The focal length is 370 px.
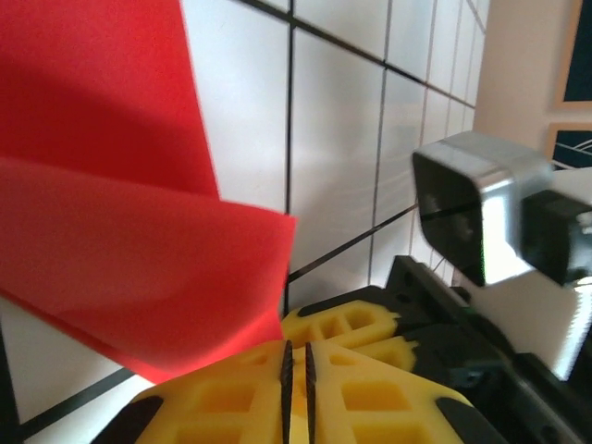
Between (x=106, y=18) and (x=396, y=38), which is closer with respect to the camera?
(x=106, y=18)

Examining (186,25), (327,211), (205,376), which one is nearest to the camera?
(205,376)

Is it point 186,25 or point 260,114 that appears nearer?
point 186,25

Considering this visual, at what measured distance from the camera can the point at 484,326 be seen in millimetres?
139

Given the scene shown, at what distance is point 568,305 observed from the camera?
10.8 cm

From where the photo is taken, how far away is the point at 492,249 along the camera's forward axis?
111mm

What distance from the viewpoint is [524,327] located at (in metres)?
0.12

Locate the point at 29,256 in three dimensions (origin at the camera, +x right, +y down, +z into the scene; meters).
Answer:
(-0.051, 0.006, 0.069)

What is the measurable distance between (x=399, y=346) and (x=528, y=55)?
0.62 m

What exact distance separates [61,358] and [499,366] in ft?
0.42

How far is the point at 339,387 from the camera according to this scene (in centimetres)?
6.8

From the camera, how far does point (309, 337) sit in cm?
14.1

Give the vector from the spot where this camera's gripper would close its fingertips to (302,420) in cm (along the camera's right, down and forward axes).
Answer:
(0.1, 2.5, 1.7)

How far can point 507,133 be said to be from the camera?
592 millimetres

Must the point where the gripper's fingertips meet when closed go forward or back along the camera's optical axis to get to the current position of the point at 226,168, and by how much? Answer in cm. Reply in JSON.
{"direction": "forward", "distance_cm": 2.1}

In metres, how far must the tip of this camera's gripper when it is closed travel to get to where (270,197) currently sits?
0.06

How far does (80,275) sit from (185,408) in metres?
0.04

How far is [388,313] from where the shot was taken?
142 mm

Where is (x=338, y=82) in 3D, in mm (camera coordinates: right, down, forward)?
(20, -65, 167)

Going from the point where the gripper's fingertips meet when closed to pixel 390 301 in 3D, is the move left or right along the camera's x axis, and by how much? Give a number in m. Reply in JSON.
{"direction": "right", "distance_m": 0.038}

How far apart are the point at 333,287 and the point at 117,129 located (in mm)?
142

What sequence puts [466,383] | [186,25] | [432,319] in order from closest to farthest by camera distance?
[186,25], [466,383], [432,319]

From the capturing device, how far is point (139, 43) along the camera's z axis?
0.08 m

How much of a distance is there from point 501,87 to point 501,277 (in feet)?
1.93

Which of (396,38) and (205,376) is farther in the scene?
(396,38)

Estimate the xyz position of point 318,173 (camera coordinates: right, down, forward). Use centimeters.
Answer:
(1.1, -2.3, 16.4)
